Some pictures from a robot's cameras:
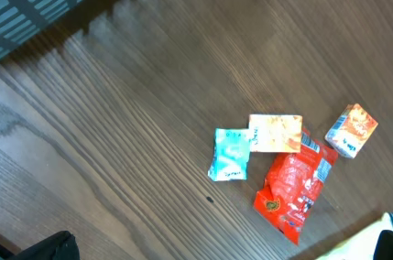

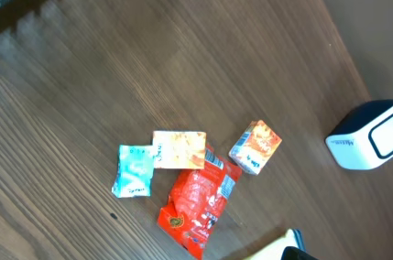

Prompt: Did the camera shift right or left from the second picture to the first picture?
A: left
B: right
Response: A

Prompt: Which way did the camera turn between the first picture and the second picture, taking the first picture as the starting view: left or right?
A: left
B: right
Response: B

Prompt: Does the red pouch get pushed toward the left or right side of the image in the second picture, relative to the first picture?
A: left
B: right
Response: A

